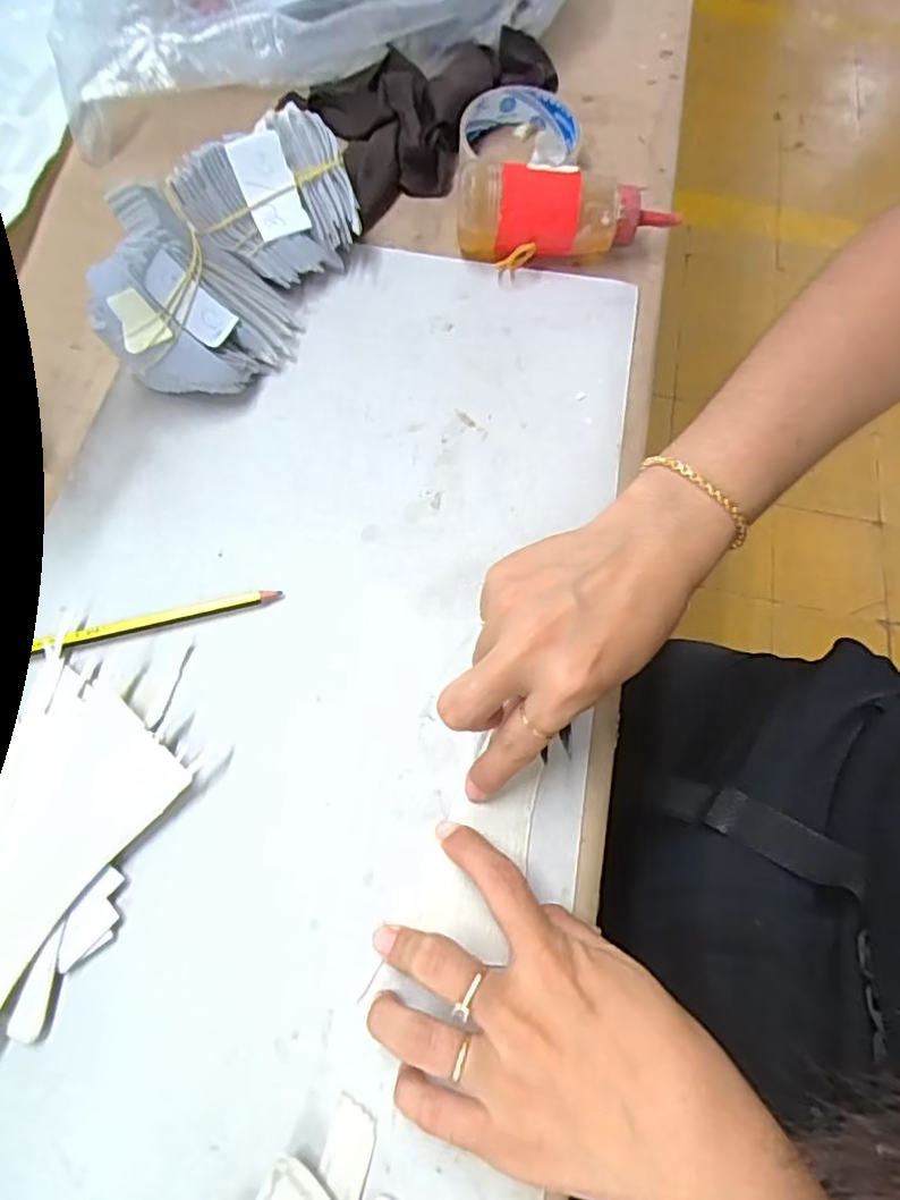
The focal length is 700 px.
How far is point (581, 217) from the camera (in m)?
0.423
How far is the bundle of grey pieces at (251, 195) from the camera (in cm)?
42.8
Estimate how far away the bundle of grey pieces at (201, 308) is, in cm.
39.3
